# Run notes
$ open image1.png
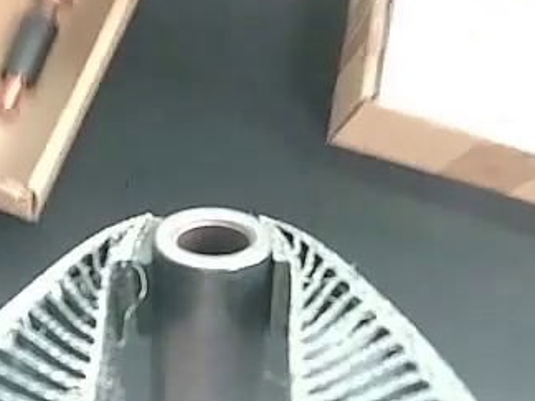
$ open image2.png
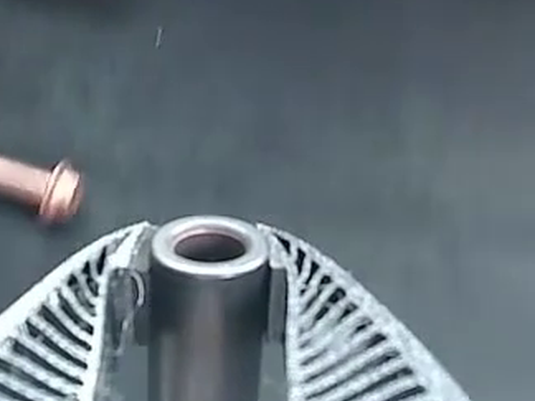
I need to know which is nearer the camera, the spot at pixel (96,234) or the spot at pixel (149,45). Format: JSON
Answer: {"result": "spot at pixel (96,234)"}
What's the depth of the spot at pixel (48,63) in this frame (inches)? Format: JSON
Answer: {"result_in": 13.3}
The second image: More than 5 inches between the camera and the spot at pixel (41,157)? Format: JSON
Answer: {"result": true}
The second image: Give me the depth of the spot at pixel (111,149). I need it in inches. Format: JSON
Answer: {"result_in": 12.6}
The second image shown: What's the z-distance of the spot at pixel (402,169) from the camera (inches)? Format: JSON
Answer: {"result_in": 13.3}
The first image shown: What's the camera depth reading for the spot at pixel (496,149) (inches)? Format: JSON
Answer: {"result_in": 15.2}
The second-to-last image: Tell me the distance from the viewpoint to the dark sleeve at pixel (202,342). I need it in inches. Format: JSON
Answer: {"result_in": 4.9}
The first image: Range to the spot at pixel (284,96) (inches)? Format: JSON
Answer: {"result_in": 16.5}
